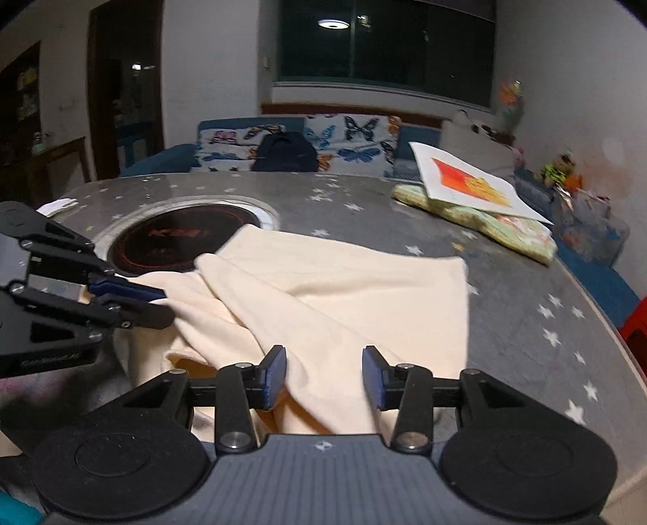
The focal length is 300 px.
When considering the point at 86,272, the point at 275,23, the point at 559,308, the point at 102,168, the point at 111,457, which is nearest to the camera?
the point at 111,457

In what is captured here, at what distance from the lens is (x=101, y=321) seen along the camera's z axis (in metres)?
0.130

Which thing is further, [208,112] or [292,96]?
[292,96]

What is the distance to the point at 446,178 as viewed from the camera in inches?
20.44

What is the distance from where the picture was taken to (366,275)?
11.55 inches

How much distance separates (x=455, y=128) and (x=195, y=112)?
1.873 meters

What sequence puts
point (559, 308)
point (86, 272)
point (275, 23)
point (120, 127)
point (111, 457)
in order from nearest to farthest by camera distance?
point (111, 457) < point (86, 272) < point (559, 308) < point (275, 23) < point (120, 127)

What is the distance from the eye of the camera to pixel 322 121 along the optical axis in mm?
1722

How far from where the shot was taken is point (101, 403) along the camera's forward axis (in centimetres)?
16.9

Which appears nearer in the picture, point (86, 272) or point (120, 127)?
point (86, 272)

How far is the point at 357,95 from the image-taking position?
2.156 metres

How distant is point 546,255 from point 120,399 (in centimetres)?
50.2

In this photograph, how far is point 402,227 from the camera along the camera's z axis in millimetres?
436

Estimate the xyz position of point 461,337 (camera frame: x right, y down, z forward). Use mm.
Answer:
(118, 49, 236)

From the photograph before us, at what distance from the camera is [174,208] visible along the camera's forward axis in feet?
1.619

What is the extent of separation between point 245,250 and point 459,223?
1.122 ft

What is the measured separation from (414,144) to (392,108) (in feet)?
6.626

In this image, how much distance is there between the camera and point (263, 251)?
13.20 inches

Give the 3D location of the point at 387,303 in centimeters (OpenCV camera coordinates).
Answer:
(5.9, 2.1, 27.1)

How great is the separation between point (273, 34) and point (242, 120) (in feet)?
3.255

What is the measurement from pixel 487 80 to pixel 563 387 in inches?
121.29

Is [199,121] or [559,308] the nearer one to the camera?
[559,308]

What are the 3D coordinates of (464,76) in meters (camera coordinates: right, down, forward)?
(1.314, -1.917, 2.112)
